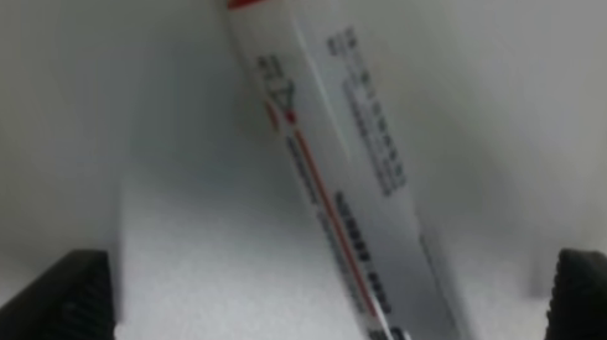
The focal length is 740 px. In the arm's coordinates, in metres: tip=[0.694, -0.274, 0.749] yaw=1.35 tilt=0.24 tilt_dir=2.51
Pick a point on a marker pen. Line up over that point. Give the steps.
Marker pen: at (338, 157)
Spot straight below the gripper: (339, 314)
Error right in the image ~ -0.002 m
Error up in the image ~ 0.027 m
Image right, in the arm's axes = (cos(yaw), sin(yaw)) = (cos(1.35), sin(1.35)) = (0.219, 0.976)
Image up, in the arm's axes = (-sin(yaw), cos(yaw)) = (-0.976, 0.219)
Move = error right * image right + error up * image up = -0.002 * (0.219, 0.976) + 0.027 * (-0.976, 0.219) = (-0.027, 0.004) m
Target = tip + move = (0.694, -0.274) + (-0.027, 0.004) = (0.667, -0.270) m
Distance to move = sqrt((-0.027)**2 + 0.004**2) = 0.027 m
Lined up to begin with (within 0.02 m)? 0.027 >= 0.02, so no
